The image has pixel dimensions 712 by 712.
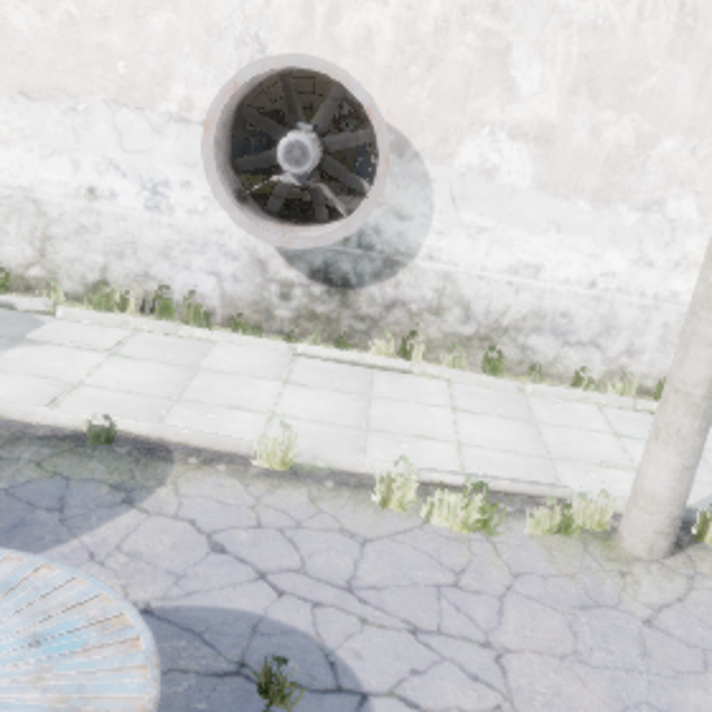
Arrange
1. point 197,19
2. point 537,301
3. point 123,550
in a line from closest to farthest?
point 123,550
point 197,19
point 537,301

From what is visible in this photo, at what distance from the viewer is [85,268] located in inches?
437

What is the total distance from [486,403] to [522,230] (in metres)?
2.38

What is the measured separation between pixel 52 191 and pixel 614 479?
777cm

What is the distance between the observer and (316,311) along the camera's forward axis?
11.1 metres

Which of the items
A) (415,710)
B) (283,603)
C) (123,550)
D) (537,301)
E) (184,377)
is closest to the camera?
(415,710)

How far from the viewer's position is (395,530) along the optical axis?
6704 millimetres

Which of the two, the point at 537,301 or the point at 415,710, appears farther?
the point at 537,301

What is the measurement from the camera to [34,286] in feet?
36.8

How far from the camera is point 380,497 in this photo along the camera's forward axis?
7.10m

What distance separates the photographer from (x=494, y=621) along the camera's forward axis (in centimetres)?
567

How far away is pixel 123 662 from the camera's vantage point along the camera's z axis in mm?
3561

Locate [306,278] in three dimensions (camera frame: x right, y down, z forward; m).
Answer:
(-0.62, -1.00, 10.95)

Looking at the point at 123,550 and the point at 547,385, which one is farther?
the point at 547,385

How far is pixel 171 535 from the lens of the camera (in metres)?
6.18

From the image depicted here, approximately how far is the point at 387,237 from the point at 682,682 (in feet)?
22.5

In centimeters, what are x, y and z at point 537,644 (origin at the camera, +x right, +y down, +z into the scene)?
(127, 201, 548)

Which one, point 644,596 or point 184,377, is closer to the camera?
point 644,596

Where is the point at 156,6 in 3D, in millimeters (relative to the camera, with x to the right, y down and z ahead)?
(-2316, -4107, 10067)

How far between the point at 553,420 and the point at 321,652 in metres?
5.38

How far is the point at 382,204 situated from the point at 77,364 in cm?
421

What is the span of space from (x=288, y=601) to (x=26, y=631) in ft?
7.20

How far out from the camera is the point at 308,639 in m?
5.23
